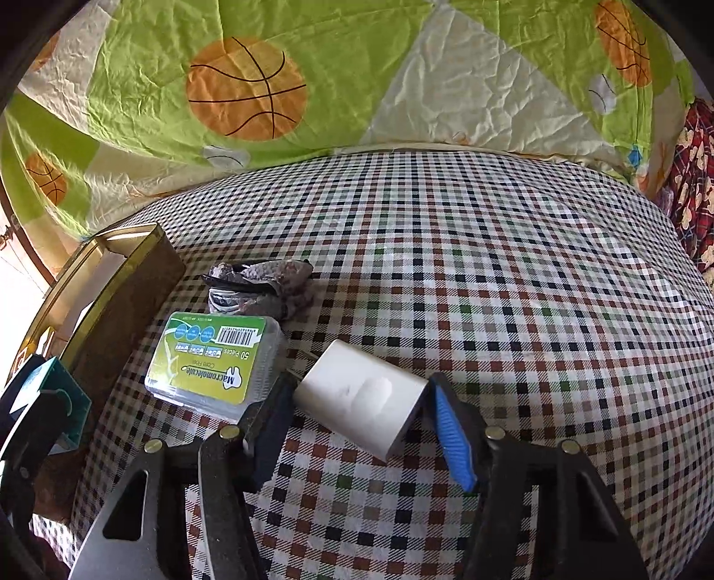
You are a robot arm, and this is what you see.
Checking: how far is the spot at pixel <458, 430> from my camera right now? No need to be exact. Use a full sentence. The spot at pixel <458, 430> appears at a camera distance of 78 millimetres.
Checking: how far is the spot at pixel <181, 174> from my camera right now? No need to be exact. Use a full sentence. The spot at pixel <181, 174> appears at a camera distance of 327 millimetres.
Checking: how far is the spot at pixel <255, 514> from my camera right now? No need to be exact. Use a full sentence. The spot at pixel <255, 514> appears at a camera distance of 90 millimetres.
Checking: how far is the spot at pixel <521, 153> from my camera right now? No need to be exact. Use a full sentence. The spot at pixel <521, 153> appears at a camera distance of 279 millimetres.
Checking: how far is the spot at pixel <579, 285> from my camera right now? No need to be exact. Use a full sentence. The spot at pixel <579, 285> appears at a camera distance of 149 millimetres.
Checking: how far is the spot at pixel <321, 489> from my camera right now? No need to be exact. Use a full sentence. The spot at pixel <321, 489> appears at a camera distance of 97 millimetres.
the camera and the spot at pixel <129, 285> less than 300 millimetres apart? yes
